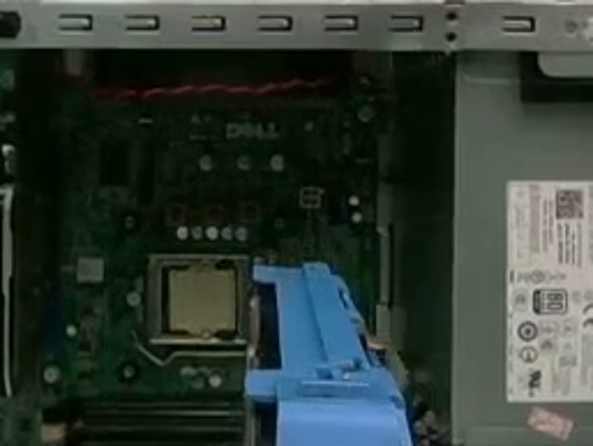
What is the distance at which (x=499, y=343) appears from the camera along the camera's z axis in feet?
1.080

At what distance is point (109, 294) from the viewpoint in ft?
1.514

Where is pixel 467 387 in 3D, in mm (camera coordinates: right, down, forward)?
(60, 57, 330)

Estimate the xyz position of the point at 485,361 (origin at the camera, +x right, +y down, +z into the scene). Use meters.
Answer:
(0.066, 0.048, 0.330)

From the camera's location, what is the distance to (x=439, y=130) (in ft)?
1.155

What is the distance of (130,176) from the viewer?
1.497ft

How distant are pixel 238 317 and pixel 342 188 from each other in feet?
0.270

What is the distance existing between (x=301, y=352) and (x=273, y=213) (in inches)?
10.81

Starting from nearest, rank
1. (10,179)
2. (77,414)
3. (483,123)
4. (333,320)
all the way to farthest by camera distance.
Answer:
1. (333,320)
2. (483,123)
3. (10,179)
4. (77,414)

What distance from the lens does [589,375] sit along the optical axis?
331mm

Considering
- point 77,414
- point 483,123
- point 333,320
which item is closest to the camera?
point 333,320

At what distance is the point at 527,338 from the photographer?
0.329 meters

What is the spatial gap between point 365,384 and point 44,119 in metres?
0.310

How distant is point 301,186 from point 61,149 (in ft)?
0.400

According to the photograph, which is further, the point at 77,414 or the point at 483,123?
the point at 77,414

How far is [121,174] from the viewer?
456 millimetres

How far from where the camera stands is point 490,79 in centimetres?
31.9

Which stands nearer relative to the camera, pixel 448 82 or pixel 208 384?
pixel 448 82

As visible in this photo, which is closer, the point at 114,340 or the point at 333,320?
the point at 333,320

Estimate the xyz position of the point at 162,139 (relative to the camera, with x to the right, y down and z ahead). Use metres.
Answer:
(-0.067, -0.042, 0.455)

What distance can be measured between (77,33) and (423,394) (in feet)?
0.659

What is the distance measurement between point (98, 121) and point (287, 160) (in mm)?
97

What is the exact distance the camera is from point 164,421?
0.465 meters
